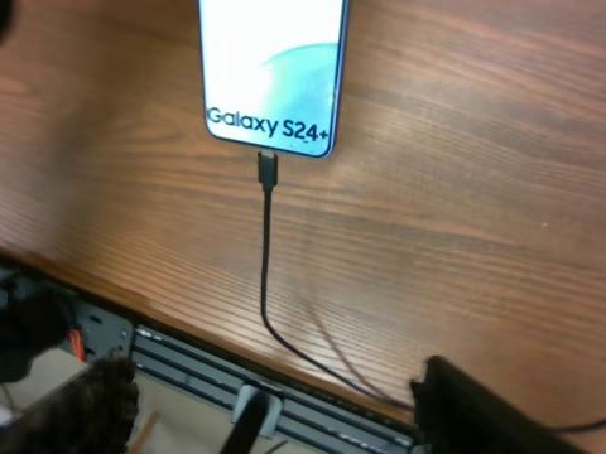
camera image wise should i go up or down to be aiming at the phone at (x=272, y=39)
up
Along the approach vector, what's the offset from the TCP to the phone at (x=272, y=39)? No need to be exact.
14 cm
